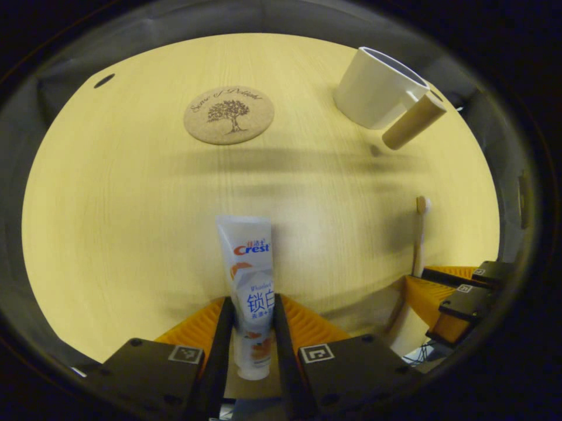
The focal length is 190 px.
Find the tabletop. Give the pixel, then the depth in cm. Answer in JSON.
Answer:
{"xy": [123, 204], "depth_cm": 14.5}

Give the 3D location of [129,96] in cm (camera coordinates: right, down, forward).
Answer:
(-24.5, -23.0, 17.8)

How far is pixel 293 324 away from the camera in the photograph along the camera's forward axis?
98mm

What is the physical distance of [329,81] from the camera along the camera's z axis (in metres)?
0.23

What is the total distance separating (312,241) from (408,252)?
0.435 feet

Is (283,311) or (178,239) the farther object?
(178,239)

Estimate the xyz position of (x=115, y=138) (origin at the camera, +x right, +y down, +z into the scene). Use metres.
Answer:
(-0.214, -0.115, 0.158)

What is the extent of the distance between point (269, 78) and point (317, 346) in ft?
1.09

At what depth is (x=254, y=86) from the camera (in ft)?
0.66

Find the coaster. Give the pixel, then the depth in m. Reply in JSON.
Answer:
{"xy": [229, 115], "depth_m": 0.178}

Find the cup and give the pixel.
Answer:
(378,88)

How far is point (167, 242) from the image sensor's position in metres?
0.15

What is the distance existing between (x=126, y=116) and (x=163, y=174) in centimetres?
15.5

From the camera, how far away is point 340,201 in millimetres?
180

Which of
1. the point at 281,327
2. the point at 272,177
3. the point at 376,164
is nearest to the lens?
the point at 281,327

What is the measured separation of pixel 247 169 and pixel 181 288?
0.14 metres

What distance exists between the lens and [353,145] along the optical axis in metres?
0.20

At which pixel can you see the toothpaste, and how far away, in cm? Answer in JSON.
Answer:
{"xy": [250, 275], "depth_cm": 11.4}

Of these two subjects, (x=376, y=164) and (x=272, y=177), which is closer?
(x=272, y=177)

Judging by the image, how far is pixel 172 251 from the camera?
146 mm

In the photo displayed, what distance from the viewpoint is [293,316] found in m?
0.11
